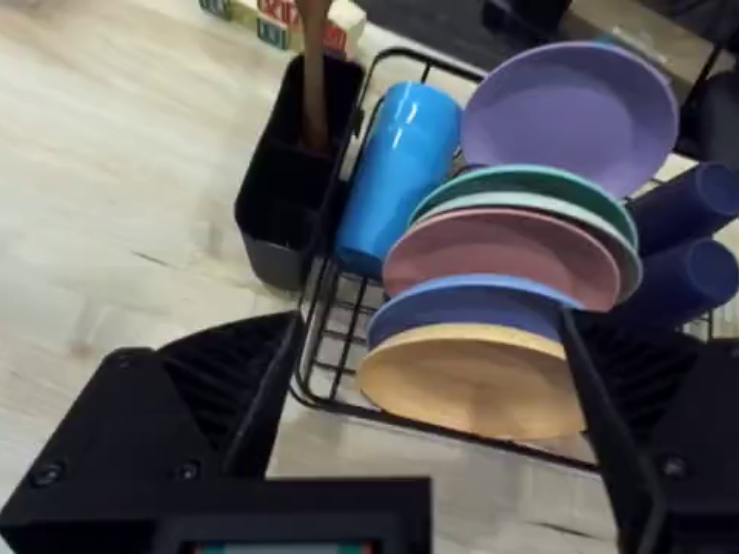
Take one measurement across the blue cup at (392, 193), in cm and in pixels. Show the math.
True size ~ 16.2 cm
Edges: (363, 274), (432, 88)
Apparent size = sqrt((432 - 363)**2 + (274 - 88)**2) = 198 px
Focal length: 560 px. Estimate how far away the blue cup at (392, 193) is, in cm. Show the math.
Depth = focal length * true size / apparent size = 560 * 16.2 / 198 = 45.8 cm
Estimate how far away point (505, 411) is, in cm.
43.8
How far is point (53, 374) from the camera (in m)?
0.411
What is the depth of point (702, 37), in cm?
201.5
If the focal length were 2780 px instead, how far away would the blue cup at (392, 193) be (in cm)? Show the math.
Depth = focal length * true size / apparent size = 2780 * 16.2 / 198 = 227.5 cm
